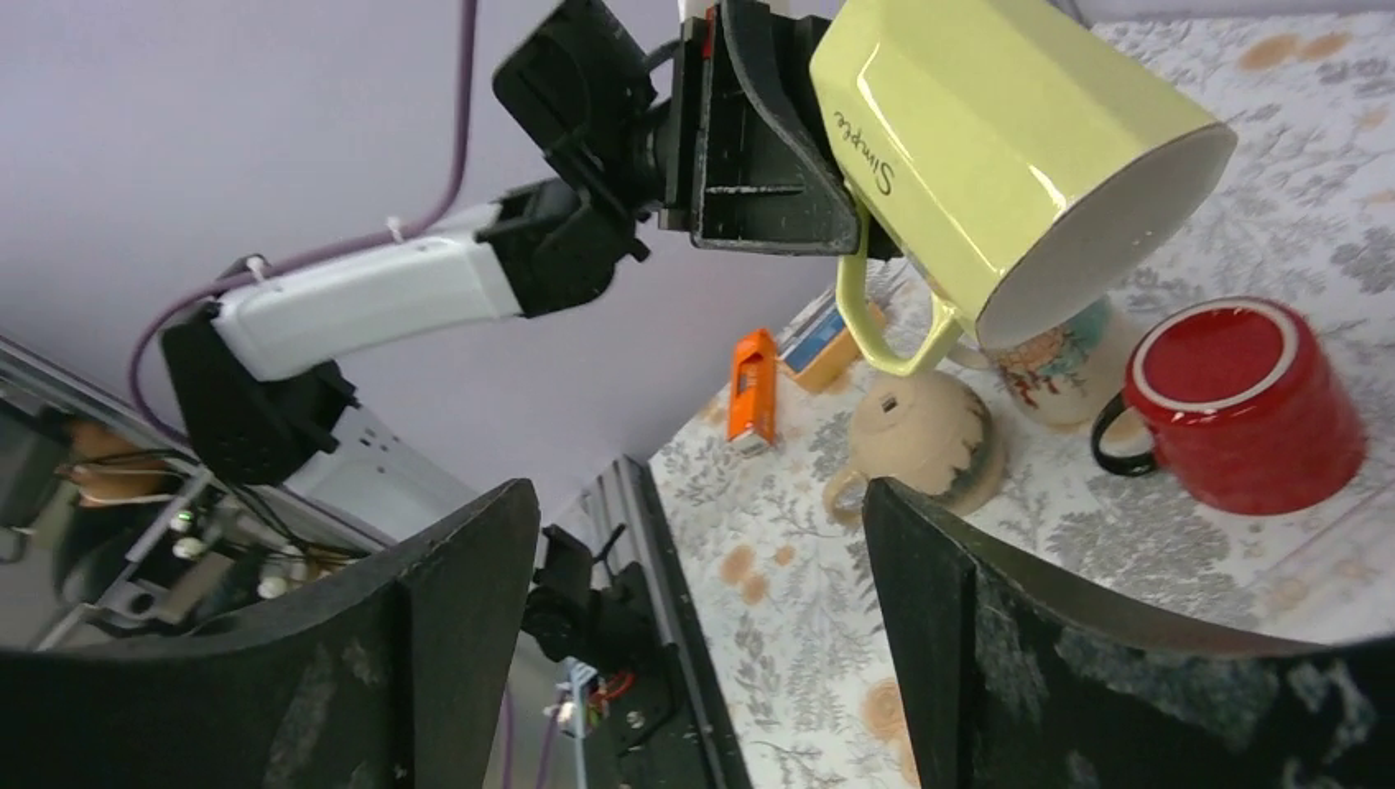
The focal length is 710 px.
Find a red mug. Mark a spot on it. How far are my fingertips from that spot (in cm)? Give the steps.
Where the fingertips would meet: pixel (700, 490), depth: about 14.9 cm
Red mug: pixel (1237, 395), depth: about 33.1 cm
Forward = object depth - fingertip depth = 33.1 - 14.9 = 18.2 cm
Right of the fingertips: about 25.1 cm
Down from the fingertips: about -2.2 cm
Distance = sqrt(forward^2 + right^2 + down^2) = sqrt(18.2^2 + 25.1^2 + (-2.2)^2) = 31.1 cm
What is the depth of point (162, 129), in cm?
66.3
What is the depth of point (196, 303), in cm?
43.7
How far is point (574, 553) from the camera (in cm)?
62.3
